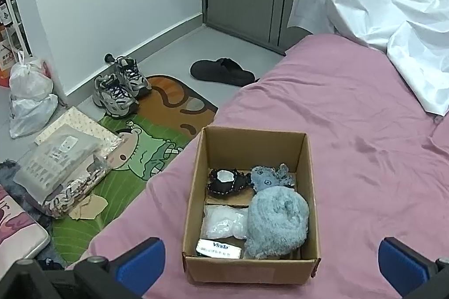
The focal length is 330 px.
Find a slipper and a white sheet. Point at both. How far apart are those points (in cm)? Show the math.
Slipper: pixel (223, 71), depth ≈ 129.7 cm
White sheet: pixel (399, 9), depth ≈ 80.7 cm
Difference in the image plane ≈ 56.4 cm
Depth difference = 129.7 - 80.7 = 49.0 cm
Distance = sqrt(difference in the image plane^2 + depth difference^2) = sqrt(56.4^2 + 49.0^2) = 74.7 cm
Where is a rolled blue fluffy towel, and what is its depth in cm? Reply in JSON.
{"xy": [276, 220], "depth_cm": 36.1}
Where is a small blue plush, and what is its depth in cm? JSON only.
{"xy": [269, 176], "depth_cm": 47.4}
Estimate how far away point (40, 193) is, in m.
0.825
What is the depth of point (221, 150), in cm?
46.7
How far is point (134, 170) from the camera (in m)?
0.999
